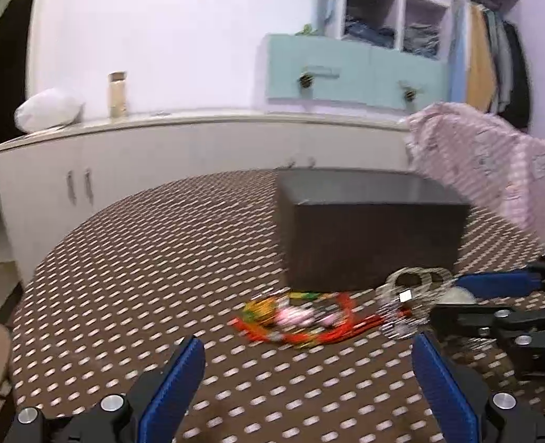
measured distance point column 282, row 357 to the black box near column 370, row 227:
10 cm
distance camera to the black box near column 370, row 227:
21 cm
foreground pick, point column 312, row 80 vs point column 282, row 357:
point column 282, row 357
point column 71, row 251 distance from lens:
27 cm
point column 382, row 409 camera range:
13 cm
